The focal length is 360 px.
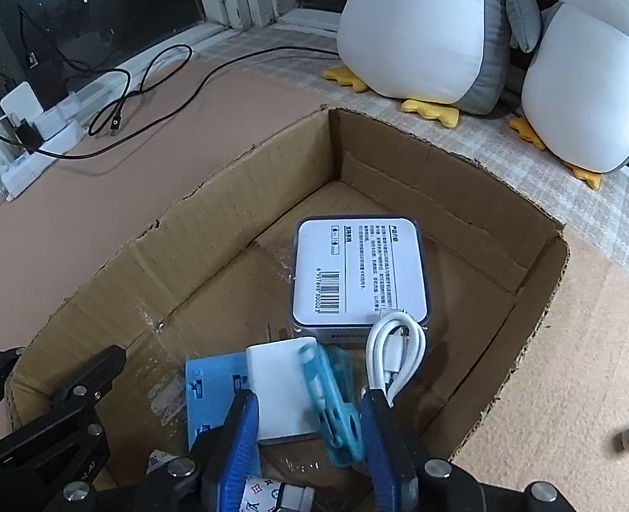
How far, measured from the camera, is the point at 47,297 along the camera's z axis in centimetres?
23.8

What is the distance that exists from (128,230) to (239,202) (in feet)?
0.396

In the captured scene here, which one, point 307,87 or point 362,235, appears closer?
point 362,235

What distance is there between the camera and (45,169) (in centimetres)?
35.4

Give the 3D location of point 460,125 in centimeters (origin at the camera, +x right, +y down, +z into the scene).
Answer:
(14.0, -12.9, 31.1)

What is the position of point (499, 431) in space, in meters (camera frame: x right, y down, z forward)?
(0.101, 0.091, 0.157)

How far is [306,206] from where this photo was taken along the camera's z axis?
0.248 metres

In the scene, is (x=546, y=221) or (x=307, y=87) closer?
(x=546, y=221)

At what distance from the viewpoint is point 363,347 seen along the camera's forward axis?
0.180 meters

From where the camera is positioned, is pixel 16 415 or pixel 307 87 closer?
pixel 16 415

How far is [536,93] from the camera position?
0.253 meters

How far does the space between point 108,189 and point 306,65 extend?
0.272 m

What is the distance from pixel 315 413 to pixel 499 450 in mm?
104

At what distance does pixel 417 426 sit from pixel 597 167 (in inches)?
11.15

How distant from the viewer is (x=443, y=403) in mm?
165

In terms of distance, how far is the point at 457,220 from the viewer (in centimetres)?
20.5

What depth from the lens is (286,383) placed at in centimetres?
15.8
